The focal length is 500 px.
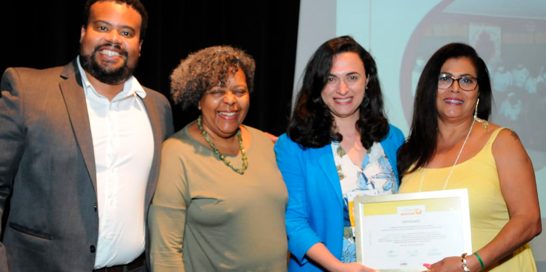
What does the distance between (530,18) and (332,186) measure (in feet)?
7.99

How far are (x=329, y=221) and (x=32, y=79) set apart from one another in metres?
1.32

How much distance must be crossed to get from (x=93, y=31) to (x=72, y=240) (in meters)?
0.86

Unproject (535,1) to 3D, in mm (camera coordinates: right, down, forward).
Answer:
(1869, -963, 3625)

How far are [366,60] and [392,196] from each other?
0.65 m

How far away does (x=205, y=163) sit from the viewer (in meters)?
1.98

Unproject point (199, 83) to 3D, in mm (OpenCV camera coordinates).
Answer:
(-303, -217, 2060)

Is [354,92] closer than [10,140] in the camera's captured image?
No

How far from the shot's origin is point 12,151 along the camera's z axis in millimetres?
1816

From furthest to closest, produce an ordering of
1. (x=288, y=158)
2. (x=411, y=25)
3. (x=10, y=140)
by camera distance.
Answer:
(x=411, y=25)
(x=288, y=158)
(x=10, y=140)

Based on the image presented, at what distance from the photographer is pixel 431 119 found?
219 cm

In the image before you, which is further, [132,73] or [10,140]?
[132,73]

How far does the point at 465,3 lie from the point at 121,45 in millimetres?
2573

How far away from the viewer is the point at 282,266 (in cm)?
204

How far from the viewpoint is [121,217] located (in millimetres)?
1962

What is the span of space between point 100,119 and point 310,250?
1.01 m

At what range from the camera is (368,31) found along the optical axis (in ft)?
11.7

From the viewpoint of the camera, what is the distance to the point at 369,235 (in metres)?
1.96

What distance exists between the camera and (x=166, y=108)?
232 cm

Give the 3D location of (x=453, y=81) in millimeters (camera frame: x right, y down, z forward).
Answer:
(753, -226, 2112)

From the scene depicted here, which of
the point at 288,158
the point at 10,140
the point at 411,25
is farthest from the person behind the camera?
the point at 411,25

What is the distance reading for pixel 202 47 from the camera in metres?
3.70
